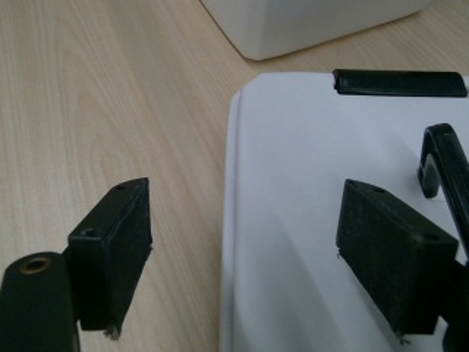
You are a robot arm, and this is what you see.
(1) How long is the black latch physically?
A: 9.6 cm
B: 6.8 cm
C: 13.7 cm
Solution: B
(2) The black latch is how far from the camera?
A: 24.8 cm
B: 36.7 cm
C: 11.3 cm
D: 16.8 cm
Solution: D
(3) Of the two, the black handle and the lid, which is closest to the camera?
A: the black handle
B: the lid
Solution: A
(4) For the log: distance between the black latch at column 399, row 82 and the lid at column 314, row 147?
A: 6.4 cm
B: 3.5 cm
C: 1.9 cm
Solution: A
